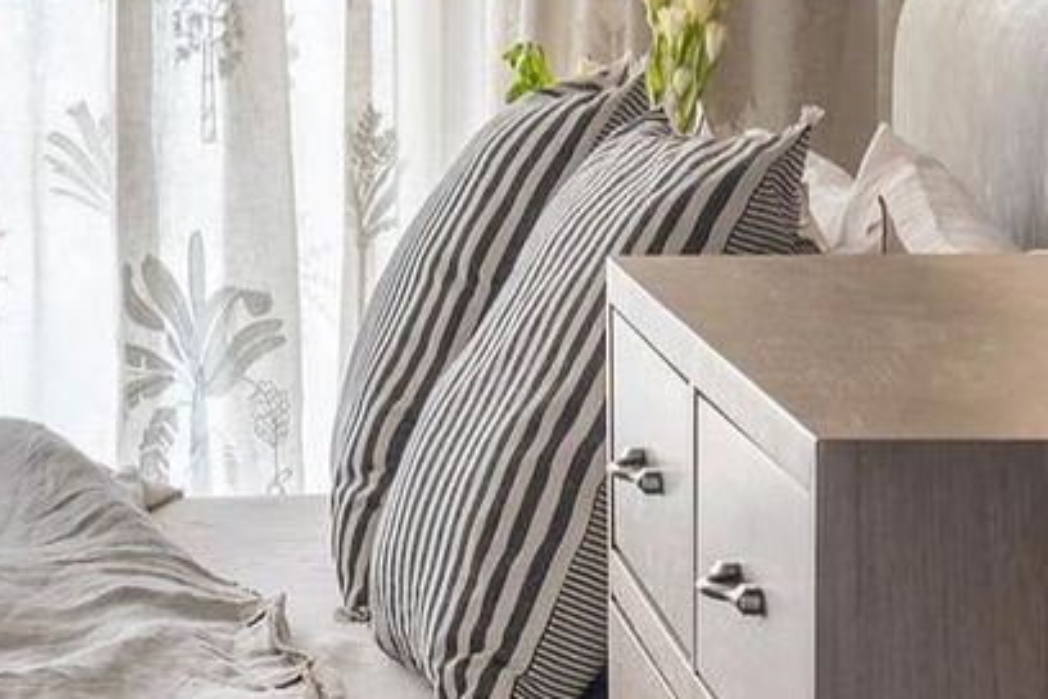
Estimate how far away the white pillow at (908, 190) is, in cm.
265.8
